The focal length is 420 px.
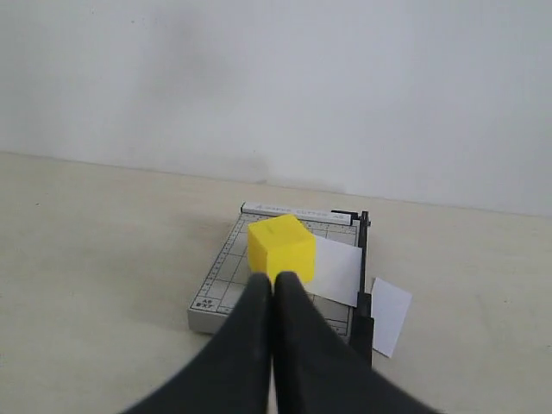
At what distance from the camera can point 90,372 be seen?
44.7 centimetres

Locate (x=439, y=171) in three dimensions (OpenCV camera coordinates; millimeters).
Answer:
(270, -29, 701)

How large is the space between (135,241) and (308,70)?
37.5 centimetres

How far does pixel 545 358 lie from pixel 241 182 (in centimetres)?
53.8

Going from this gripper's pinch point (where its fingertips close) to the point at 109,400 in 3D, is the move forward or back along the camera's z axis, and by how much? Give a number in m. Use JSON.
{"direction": "forward", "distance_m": 0.298}

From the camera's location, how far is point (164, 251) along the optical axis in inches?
24.62

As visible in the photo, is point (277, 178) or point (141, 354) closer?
point (141, 354)

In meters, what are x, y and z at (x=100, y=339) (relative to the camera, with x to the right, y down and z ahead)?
(-0.197, 0.170, 0.484)

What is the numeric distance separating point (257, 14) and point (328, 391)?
0.653 meters

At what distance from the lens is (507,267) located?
1.921 feet

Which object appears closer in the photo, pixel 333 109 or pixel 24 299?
pixel 24 299

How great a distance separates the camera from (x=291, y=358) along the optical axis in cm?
7.8

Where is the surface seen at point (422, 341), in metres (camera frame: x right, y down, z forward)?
(0.164, 0.170, 0.476)

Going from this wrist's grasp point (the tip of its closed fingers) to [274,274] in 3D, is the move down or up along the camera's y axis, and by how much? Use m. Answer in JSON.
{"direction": "down", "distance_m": 0.064}

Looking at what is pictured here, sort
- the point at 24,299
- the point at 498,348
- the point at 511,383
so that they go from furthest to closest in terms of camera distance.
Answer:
the point at 24,299
the point at 498,348
the point at 511,383

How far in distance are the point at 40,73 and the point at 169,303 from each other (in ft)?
1.803

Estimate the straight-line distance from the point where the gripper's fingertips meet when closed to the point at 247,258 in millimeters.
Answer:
431

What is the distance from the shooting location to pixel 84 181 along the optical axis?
0.822 m

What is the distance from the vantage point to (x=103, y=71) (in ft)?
2.523

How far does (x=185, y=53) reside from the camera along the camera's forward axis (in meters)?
0.709

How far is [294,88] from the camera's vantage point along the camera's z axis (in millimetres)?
691

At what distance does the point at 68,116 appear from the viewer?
842 mm

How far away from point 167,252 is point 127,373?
0.671 ft

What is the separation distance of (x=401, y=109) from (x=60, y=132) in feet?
2.174

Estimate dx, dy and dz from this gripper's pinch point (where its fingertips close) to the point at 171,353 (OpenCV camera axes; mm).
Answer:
(-112, 147, 345)

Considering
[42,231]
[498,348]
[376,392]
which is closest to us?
[376,392]

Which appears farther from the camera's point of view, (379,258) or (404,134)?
(404,134)
